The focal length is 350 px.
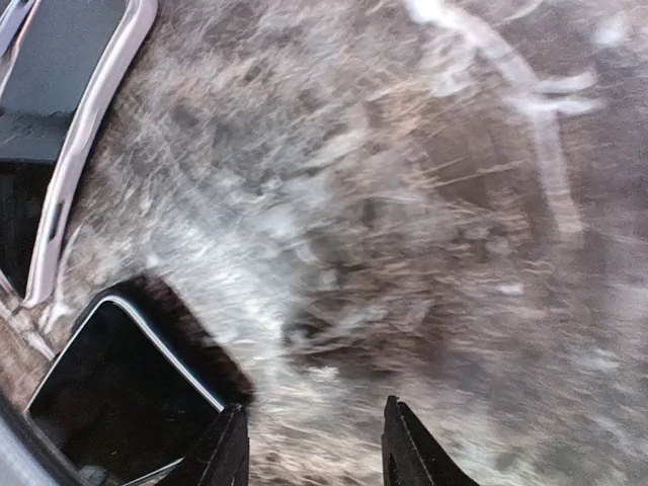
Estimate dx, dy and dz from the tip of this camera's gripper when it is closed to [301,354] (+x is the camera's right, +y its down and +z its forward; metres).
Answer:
(-0.005, -0.014, 0.022)

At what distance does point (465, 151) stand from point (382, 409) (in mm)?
92

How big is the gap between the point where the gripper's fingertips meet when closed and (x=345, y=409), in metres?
0.027

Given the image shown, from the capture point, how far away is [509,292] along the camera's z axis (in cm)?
9.9

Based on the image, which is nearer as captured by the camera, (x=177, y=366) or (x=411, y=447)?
(x=411, y=447)

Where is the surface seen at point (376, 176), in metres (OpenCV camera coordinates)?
(0.018, -0.020, 0.100)

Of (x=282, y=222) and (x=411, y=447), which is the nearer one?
(x=411, y=447)

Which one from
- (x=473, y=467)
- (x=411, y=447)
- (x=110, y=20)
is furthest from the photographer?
(x=473, y=467)

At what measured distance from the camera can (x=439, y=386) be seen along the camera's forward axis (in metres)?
0.109

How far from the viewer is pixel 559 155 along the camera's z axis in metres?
0.088

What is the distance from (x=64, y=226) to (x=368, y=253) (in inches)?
4.80

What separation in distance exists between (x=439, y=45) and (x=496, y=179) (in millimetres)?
44

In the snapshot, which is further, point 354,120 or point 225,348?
point 225,348

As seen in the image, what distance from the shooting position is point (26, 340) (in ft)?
0.493

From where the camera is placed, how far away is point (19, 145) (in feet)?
0.365

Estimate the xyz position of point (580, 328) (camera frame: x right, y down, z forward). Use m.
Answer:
(0.094, 0.030, 0.096)

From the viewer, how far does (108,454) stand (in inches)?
5.26

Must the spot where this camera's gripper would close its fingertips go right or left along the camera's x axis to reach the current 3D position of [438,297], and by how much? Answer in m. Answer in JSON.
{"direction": "right", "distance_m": 0.039}

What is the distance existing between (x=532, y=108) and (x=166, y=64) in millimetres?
123

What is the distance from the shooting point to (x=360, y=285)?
0.107m

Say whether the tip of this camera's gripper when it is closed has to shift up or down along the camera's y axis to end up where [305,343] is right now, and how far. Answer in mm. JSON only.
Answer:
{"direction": "up", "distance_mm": 18}

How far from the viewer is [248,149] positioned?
4.15 inches

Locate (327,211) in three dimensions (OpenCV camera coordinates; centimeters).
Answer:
(0.4, -1.0, 10.5)

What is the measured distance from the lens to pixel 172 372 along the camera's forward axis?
112 millimetres

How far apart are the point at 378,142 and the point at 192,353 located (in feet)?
0.333

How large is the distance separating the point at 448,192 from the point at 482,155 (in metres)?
0.016

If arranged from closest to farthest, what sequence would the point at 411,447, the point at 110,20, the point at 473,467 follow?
the point at 411,447
the point at 110,20
the point at 473,467
